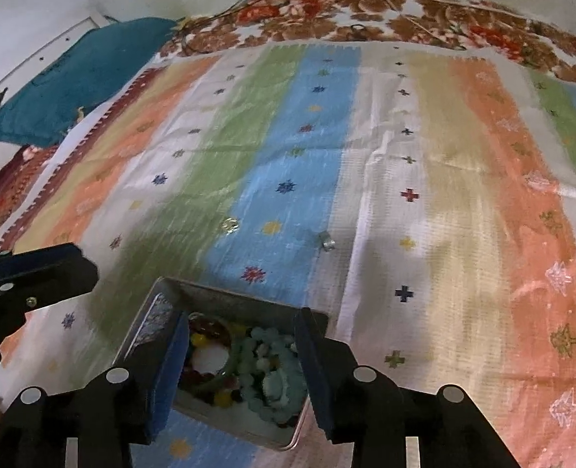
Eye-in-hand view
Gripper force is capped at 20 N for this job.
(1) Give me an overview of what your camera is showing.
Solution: You are looking down at a cloth with wide pastel stripes and small printed motifs, spread over a bed-like surface. An open container holding beads and other small items sits between your dark gripper fingers, and two tiny objects lie on the cloth beyond it. A teal fabric item is at the upper left, and brownish patterned fabric runs along the far edge.
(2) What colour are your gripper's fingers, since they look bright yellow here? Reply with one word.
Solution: Black
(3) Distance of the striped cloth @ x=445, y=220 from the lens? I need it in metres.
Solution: 0.282 metres
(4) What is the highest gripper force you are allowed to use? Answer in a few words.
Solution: 20 N
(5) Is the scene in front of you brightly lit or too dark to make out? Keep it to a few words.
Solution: Brightly lit and easy to see
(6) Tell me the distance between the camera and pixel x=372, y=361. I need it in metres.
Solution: 0.220 metres
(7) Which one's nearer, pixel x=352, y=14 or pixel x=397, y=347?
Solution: pixel x=397, y=347
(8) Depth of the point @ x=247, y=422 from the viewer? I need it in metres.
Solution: 0.204 metres
